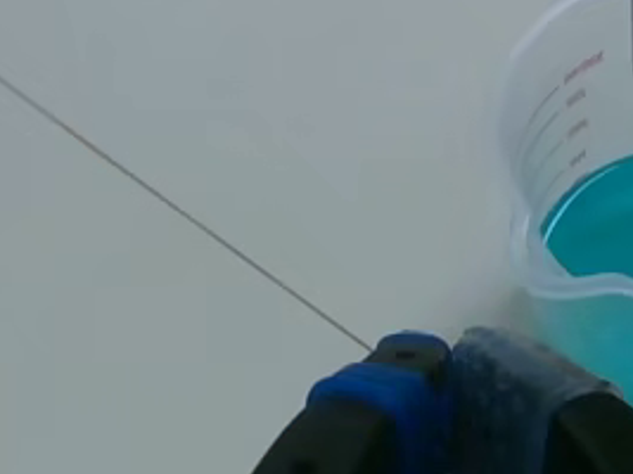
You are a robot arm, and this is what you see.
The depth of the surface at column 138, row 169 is 33.0 centimeters.
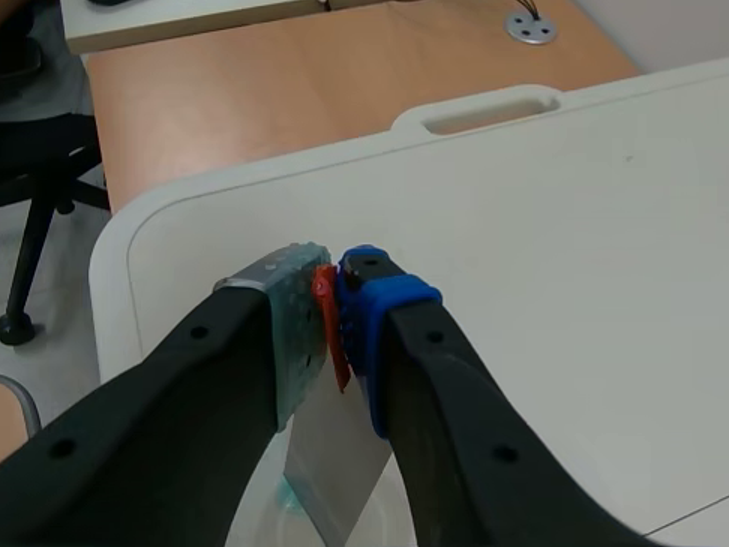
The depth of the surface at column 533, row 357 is 30.3 centimeters.
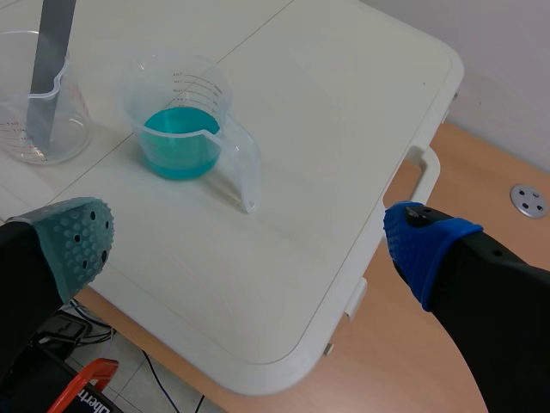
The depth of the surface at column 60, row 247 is 8.8 centimeters.
